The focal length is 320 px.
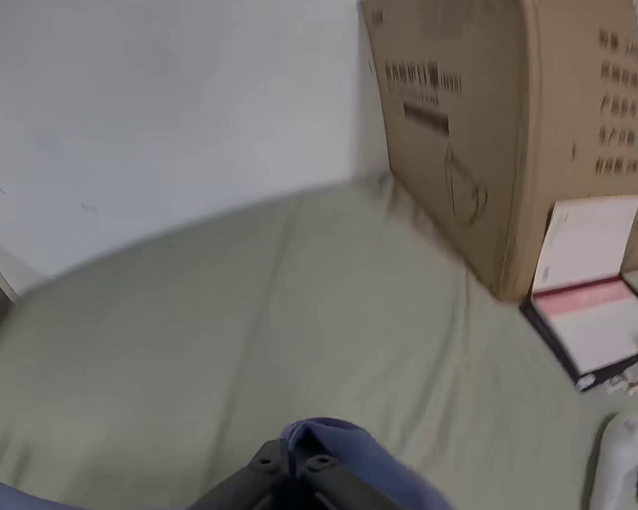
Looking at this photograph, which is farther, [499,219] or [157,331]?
[157,331]

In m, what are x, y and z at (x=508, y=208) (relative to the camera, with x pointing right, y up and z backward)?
(0.246, 0.069, -0.375)

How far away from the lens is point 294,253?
0.652m

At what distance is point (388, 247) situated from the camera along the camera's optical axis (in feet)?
1.991

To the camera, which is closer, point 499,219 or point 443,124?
point 499,219

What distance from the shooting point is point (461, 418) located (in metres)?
0.301

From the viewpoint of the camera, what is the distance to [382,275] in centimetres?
53.7

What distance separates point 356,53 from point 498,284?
26.84 inches

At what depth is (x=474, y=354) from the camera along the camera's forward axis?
0.368m

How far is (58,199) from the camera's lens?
2.644 ft

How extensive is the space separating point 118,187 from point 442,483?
1.032 metres

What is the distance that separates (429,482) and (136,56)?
41.03 inches

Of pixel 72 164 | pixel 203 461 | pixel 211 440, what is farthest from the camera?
pixel 72 164

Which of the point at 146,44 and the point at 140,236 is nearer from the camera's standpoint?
the point at 146,44

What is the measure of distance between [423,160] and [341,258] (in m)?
0.271

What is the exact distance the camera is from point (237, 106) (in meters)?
0.796

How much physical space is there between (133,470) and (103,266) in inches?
29.85

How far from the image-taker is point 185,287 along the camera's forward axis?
2.080 ft

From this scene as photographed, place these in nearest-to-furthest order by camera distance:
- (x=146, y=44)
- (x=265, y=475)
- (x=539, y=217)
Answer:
(x=265, y=475), (x=539, y=217), (x=146, y=44)

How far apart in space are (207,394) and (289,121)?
28.29 inches

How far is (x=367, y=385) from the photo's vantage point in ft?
1.187

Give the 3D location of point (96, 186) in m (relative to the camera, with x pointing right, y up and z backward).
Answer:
(-0.668, 0.238, -0.821)

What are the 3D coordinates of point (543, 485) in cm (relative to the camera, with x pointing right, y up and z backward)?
(23.5, -21.4, -21.3)
